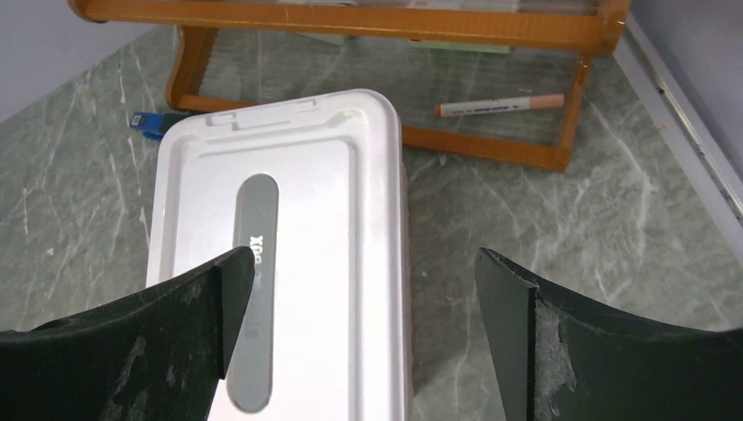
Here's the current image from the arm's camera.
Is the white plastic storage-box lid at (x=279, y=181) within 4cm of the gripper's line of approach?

No

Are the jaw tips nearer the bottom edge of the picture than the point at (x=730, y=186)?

Yes

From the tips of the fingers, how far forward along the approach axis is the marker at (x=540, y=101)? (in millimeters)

233mm

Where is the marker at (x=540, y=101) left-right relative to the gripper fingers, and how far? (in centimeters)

16.1cm right

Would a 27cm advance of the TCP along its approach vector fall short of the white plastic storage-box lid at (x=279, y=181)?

No

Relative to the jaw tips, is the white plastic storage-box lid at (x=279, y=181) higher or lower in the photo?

Higher

